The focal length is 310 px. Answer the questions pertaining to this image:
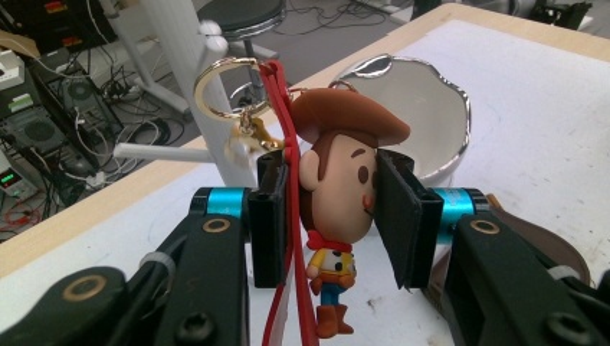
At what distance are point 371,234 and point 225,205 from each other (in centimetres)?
22.5

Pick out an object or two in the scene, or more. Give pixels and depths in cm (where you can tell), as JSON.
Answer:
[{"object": "cowboy figure keychain", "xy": [338, 191], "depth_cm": 10.3}, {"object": "pouch", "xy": [535, 241]}, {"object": "gold ring", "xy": [223, 90]}, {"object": "bowl", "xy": [432, 116], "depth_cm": 30.6}]

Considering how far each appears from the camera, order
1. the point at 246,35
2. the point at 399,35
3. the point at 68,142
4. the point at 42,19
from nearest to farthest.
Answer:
the point at 399,35
the point at 246,35
the point at 68,142
the point at 42,19

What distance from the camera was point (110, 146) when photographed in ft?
4.603

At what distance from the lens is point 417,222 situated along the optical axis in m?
0.077

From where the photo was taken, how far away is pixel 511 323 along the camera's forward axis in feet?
0.160

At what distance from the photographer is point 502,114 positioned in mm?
382

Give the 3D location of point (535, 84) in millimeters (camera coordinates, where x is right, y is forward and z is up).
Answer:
(309, 414, 119)

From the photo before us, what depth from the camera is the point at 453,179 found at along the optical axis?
323 millimetres

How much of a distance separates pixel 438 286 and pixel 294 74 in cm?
156.1

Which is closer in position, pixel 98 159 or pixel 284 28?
pixel 98 159

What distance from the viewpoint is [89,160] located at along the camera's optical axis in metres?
1.281

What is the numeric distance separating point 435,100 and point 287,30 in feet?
6.330

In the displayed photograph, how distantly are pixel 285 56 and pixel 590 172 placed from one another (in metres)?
1.671

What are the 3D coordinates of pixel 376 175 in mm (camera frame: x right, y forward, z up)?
(26, 113, -1)

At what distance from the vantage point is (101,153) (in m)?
1.364

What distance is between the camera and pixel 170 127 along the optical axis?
1.444 m

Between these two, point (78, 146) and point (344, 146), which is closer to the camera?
point (344, 146)
